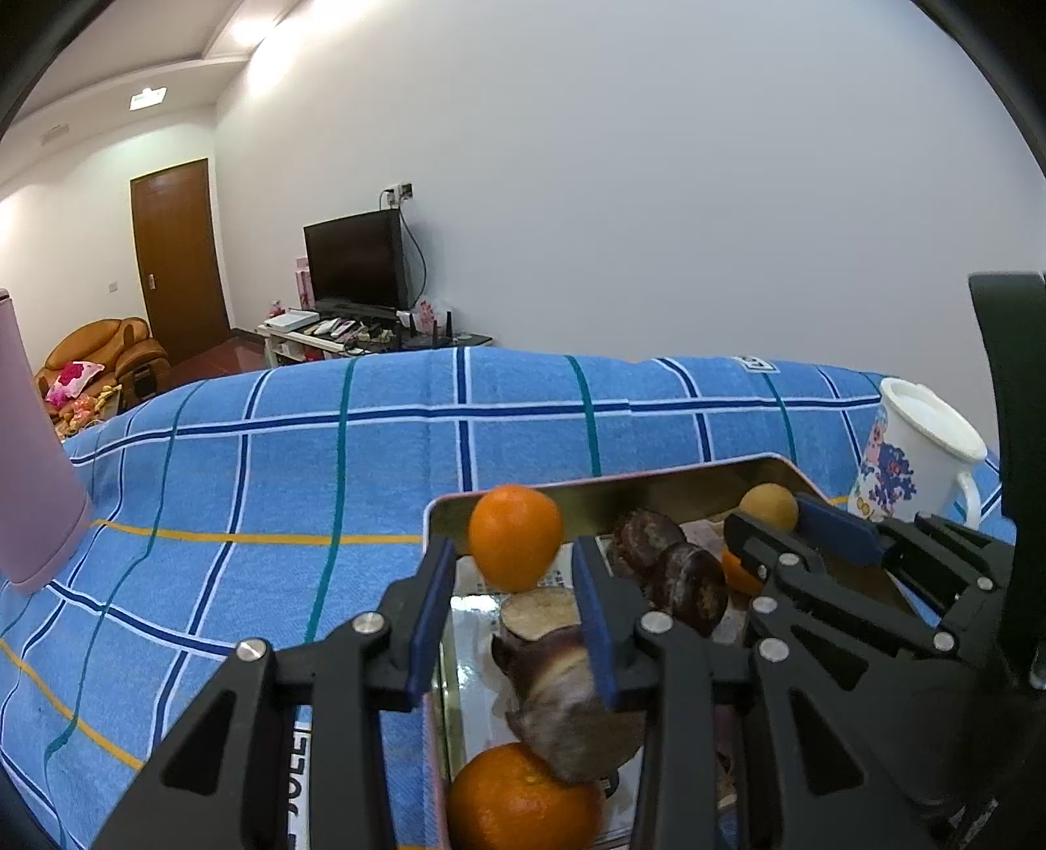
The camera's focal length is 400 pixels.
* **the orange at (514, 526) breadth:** 1.3 in
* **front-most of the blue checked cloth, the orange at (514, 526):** The orange
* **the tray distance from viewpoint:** 5.6 in
